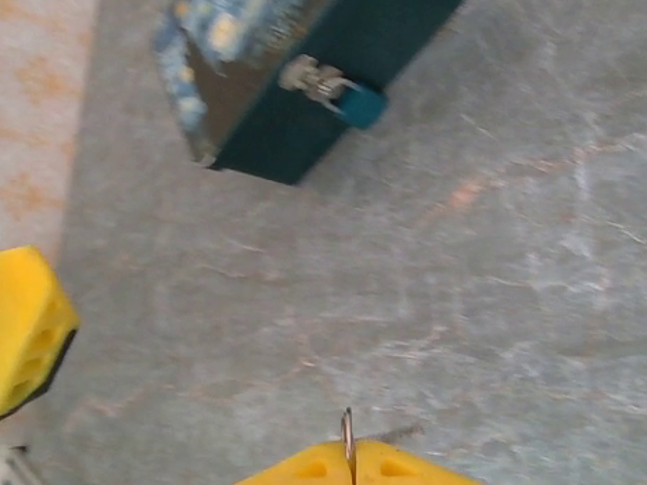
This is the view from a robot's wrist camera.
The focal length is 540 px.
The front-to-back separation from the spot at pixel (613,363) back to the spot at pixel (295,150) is 12.3 cm.
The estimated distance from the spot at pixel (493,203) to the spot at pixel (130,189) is 39.7 cm.
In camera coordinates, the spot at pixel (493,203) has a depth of 27.1 cm.
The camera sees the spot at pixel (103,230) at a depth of 58.9 cm.
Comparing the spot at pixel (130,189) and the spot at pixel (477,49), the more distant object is the spot at pixel (130,189).
